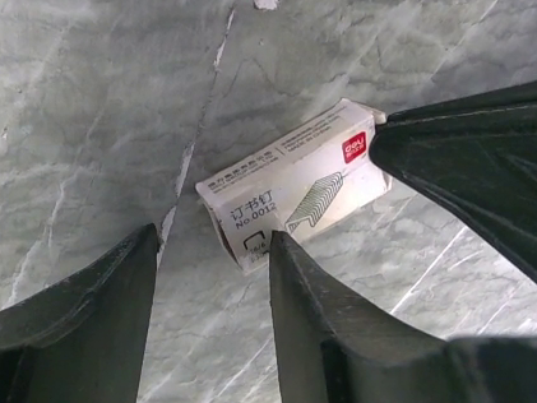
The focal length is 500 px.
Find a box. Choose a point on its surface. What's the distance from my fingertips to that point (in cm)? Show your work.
Where the fingertips would meet: pixel (211, 238), depth ≈ 14.9 cm
Box: pixel (314, 176), depth ≈ 14.5 cm
Ahead = object depth - fingertip depth = 14.5 - 14.9 = -0.4 cm
Right of the fingertips ≈ 3.0 cm
Down from the fingertips ≈ -1.8 cm
Total distance = sqrt(ahead^2 + right^2 + down^2) = sqrt((-0.4)^2 + 3.0^2 + (-1.8)^2) = 3.5 cm
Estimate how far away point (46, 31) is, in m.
0.114
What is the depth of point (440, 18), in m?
0.154
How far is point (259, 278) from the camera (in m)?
0.180
